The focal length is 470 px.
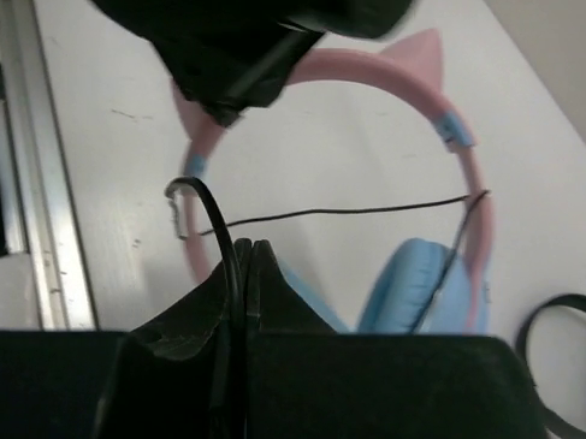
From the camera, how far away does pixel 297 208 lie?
1.605ft

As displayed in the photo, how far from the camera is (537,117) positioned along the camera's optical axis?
69.2 cm

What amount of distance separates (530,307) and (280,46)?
1.548 ft

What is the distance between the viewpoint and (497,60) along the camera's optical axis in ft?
2.37

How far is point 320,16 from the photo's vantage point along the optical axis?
9.0 cm

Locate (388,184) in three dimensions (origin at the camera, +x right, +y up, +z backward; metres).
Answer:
(0.108, 0.040, -0.544)

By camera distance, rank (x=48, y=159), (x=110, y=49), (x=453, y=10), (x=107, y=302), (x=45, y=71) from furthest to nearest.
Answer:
(x=453, y=10) > (x=110, y=49) > (x=45, y=71) > (x=48, y=159) > (x=107, y=302)

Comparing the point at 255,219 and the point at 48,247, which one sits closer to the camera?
the point at 48,247

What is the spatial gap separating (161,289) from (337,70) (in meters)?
0.24

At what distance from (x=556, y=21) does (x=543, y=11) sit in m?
0.03

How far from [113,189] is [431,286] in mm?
305

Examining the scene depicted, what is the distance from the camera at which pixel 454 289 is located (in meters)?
0.26

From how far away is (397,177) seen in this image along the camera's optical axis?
0.55 meters

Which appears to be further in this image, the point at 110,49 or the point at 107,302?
the point at 110,49

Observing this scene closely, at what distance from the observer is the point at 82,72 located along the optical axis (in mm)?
473

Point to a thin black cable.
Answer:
[356, 211]

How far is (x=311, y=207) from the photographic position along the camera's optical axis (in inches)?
19.51

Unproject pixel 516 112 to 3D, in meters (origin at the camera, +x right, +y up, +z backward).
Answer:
(0.321, 0.154, -0.682)
